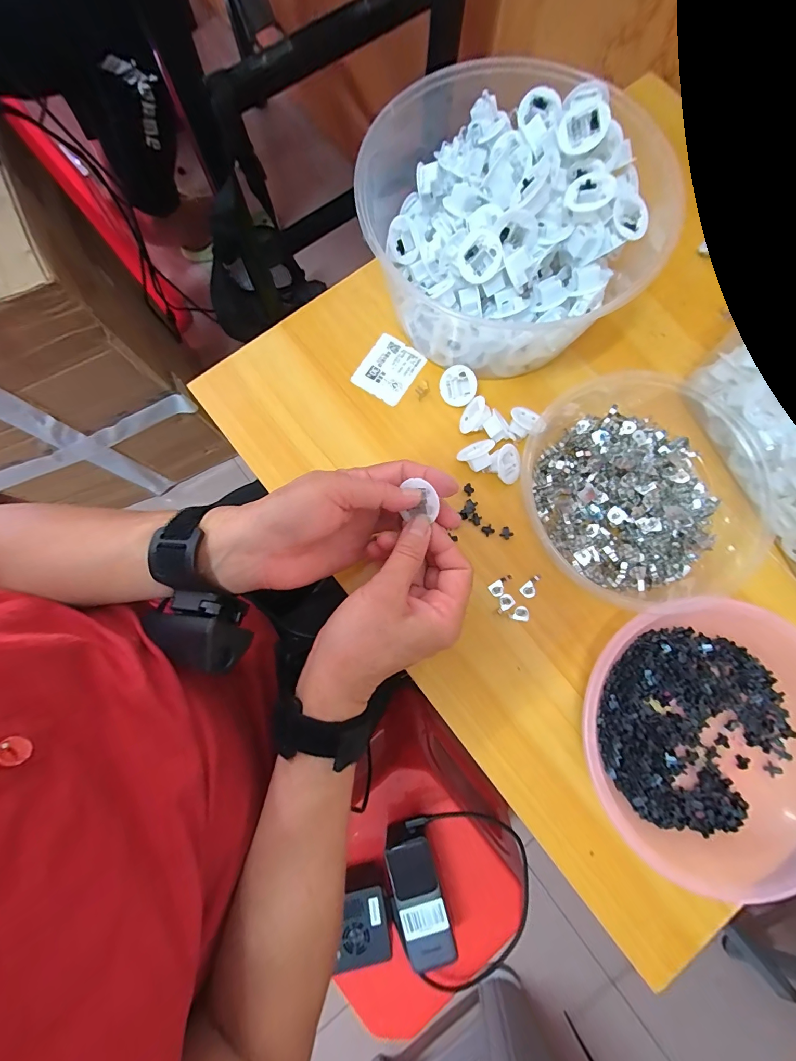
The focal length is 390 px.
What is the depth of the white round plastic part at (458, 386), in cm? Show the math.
Edges: (458, 364), (458, 408)
True size ~ 3.8 cm
Apparent size = 408 - 364 = 44 px
Depth = focal length * true size / apparent size = 390 * 3.8 / 44 = 33.7 cm
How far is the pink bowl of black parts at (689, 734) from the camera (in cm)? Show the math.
Edges: (697, 597), (697, 894)
True size ~ 21.8 cm
Apparent size = 894 - 597 = 297 px
Depth = focal length * true size / apparent size = 390 * 21.8 / 297 = 28.6 cm
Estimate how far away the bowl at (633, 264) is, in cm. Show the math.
Edges: (356, 212), (686, 212)
True size ~ 27.2 cm
Apparent size = 686 - 356 = 330 px
Depth = focal length * true size / apparent size = 390 * 27.2 / 330 = 32.1 cm
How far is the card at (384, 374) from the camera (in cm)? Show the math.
Edges: (406, 344), (371, 395)
True size ~ 5.6 cm
Apparent size = sqrt((406 - 371)**2 + (395 - 344)**2) = 62 px
Depth = focal length * true size / apparent size = 390 * 5.6 / 62 = 35.2 cm
